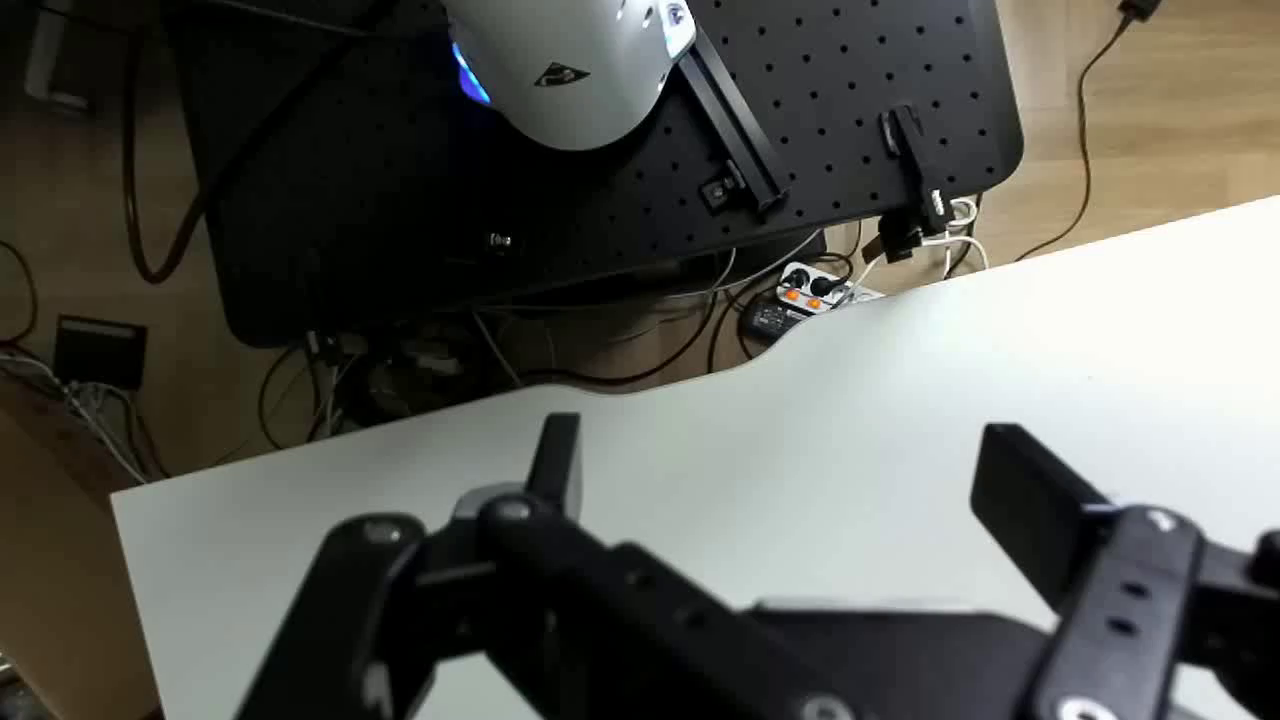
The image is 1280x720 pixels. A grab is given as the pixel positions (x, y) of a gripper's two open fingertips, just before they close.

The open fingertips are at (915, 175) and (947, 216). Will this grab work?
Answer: No

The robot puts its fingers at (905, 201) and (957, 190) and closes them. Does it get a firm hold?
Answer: Yes

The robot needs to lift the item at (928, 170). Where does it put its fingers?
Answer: [[899, 177], [947, 165]]

